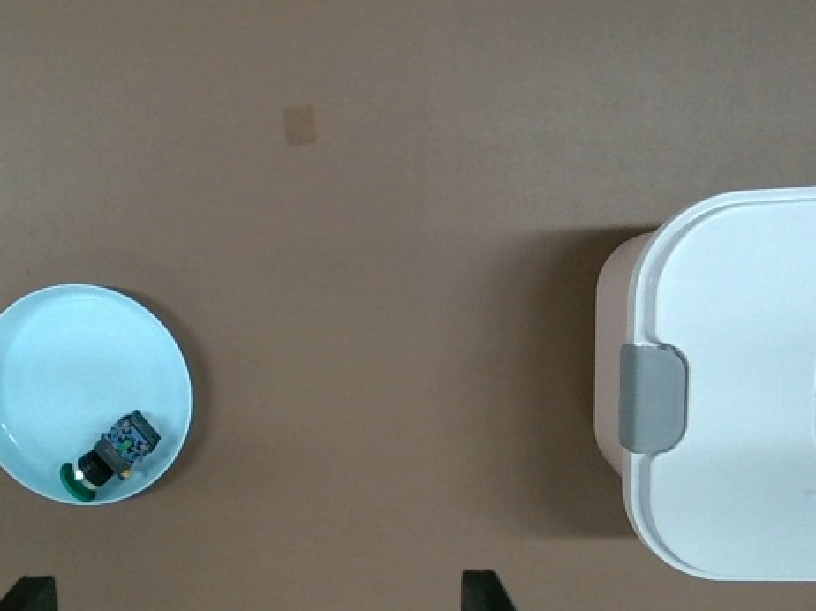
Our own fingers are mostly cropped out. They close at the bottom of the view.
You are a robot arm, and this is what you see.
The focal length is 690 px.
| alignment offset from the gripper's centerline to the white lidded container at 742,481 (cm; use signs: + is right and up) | [27.0, -5.0] |
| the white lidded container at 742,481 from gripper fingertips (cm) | 36.3 |
